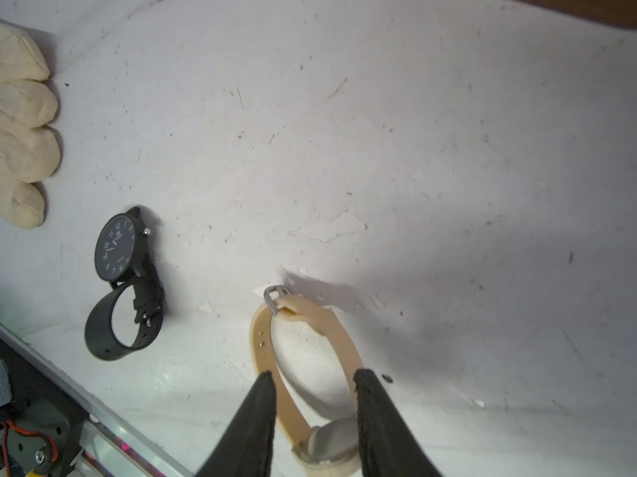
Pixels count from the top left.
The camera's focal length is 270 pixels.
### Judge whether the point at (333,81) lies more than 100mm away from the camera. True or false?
True.

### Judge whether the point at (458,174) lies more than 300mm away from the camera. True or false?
False.

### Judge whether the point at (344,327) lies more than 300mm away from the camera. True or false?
False.

